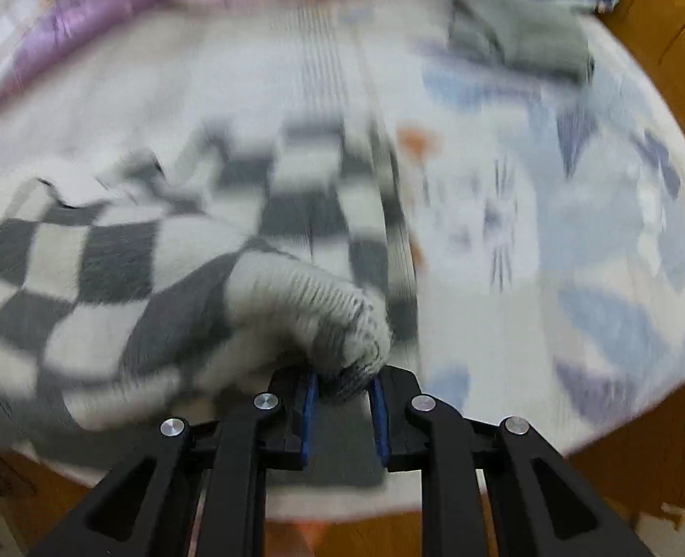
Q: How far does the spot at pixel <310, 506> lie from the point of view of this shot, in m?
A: Looks like 0.198 meters.
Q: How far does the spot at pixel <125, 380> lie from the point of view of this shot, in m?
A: Looks like 0.090 meters.
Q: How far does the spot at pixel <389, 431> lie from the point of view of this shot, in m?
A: Looks like 0.072 meters.
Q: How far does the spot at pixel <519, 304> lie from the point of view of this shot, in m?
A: Looks like 0.239 meters.
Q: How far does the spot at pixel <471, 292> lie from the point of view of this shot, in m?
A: Looks like 0.242 meters.
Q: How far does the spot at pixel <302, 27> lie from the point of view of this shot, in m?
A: Looks like 0.313 meters.
